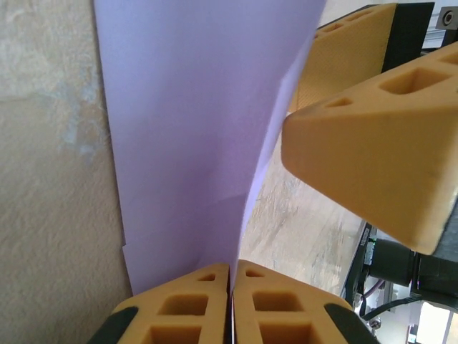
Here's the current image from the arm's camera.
What is the Euclidean distance from the gripper fingertips to the sheet @ [193, 129] in inches?
1.9 in.

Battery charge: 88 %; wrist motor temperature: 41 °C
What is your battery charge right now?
88 %

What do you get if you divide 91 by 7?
Dividing 91 by 7 gives 13.

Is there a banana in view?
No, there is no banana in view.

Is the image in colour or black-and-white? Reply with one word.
Colour

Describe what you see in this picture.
Yellow-orange gripper fingers are next to a purple, paper-like sheet on a worn, light brown surface, with another yellow-orange gripper and some dark equipment at the right.

